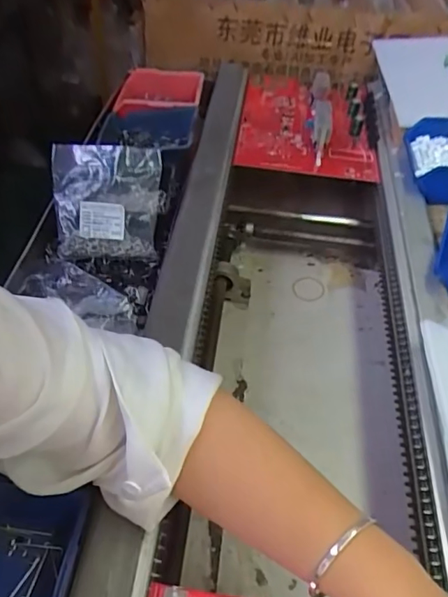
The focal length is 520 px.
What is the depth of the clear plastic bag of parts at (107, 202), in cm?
61.3
